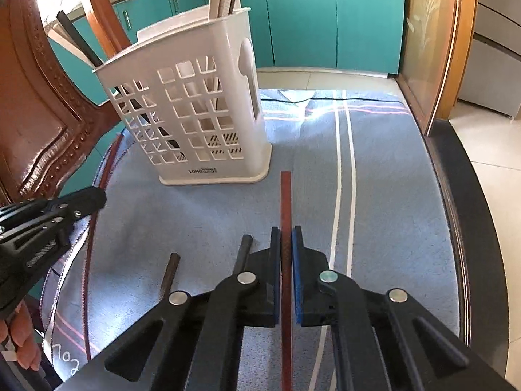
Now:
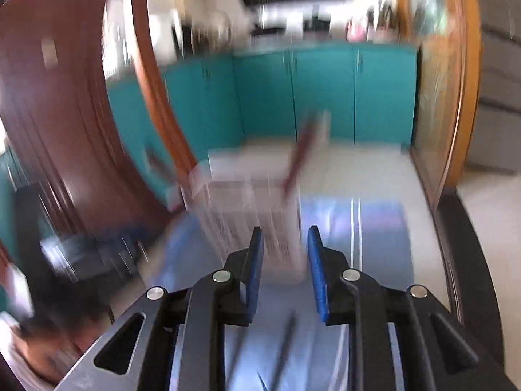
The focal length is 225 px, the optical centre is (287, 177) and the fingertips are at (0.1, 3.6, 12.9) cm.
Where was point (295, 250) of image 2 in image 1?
[246, 133]
